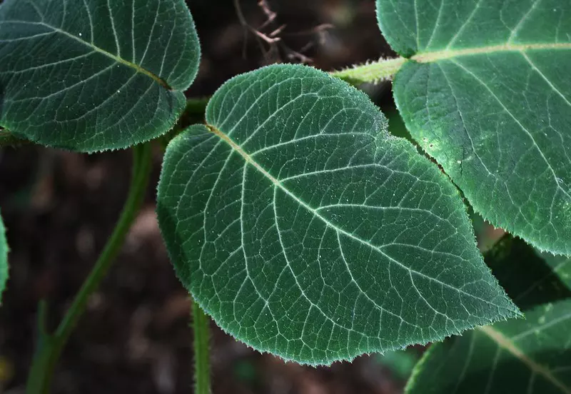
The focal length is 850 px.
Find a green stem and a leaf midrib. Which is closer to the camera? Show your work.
Green stem: pixel (370, 71), depth ~ 27.8 cm
Leaf midrib: pixel (325, 220), depth ~ 24.0 cm
Depths: 24.0 < 27.8
Answer: leaf midrib
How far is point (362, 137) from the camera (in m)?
0.24
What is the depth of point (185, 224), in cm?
24.6
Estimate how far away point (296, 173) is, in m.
0.24
